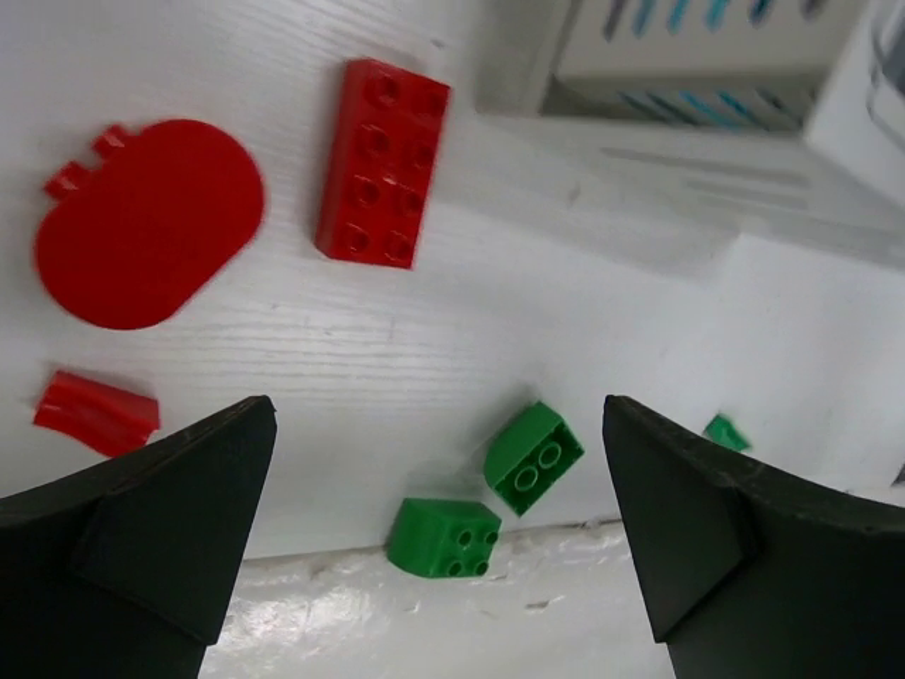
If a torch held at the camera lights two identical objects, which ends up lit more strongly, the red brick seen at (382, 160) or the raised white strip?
the red brick
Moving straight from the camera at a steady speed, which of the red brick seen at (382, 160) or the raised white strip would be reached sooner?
the red brick
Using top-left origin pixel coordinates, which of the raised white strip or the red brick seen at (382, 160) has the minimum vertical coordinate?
the red brick
